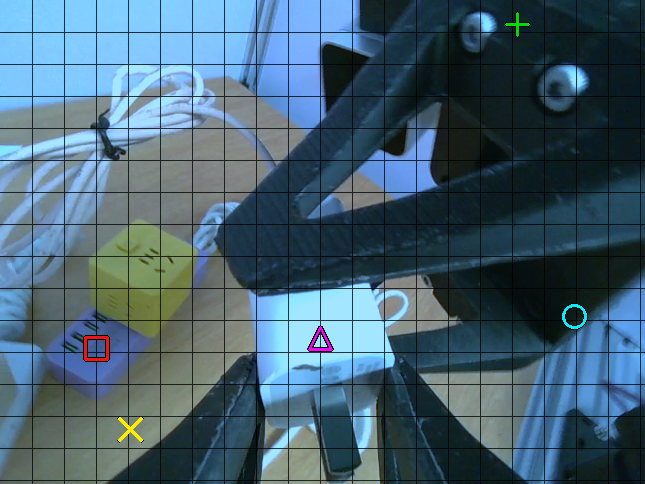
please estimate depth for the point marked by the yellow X About 0.297 m.
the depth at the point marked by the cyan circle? About 0.102 m.
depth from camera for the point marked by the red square About 0.300 m.
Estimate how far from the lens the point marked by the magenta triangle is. About 0.078 m.
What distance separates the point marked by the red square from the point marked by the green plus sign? About 0.332 m.
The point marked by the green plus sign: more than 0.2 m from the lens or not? No.
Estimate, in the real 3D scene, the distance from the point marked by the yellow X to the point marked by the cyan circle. About 0.313 m.
